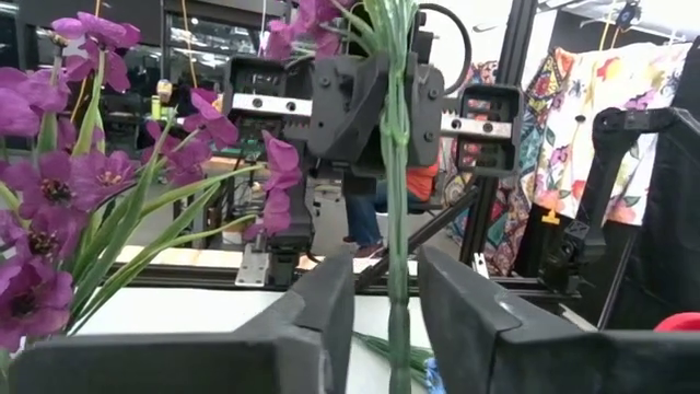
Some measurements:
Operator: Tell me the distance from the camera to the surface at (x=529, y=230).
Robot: I'd estimate 273 centimetres.
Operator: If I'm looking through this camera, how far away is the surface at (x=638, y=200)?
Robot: Looks like 206 centimetres.
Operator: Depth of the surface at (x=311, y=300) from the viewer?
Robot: I'd estimate 7 centimetres.
